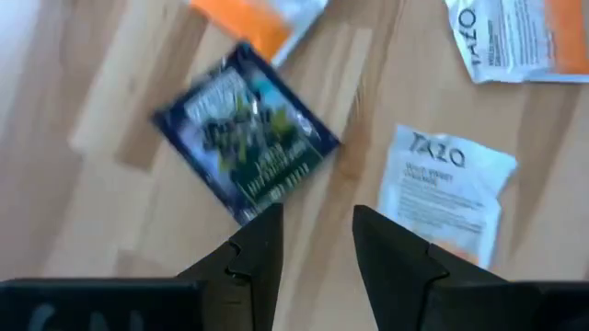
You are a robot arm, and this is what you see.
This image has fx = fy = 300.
> Which way should the white packet at (449, 188) be pushed to move it toward the middle of the photo, right or left?
Left
> If each object's y is its pixel distance from the top edge of the image, which is nearer zero, the dark tea packet at (246, 131) or the white packet at (449, 188)?
The dark tea packet
> If you cut the photo in half but wanted to keep the white packet at (449, 188), which half would you keep, right or left?
Right
